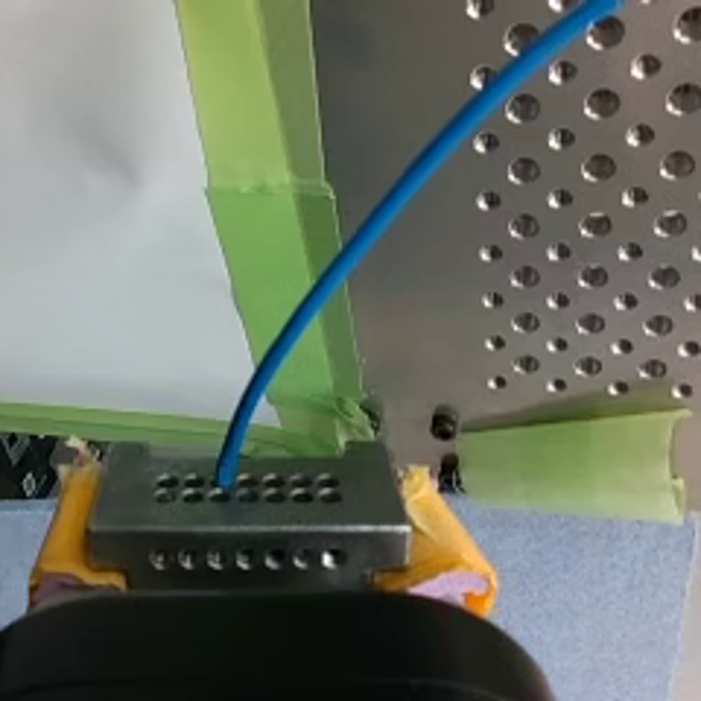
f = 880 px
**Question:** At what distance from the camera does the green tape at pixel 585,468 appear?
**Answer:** about 323 millimeters

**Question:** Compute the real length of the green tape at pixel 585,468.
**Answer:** about 74 millimeters

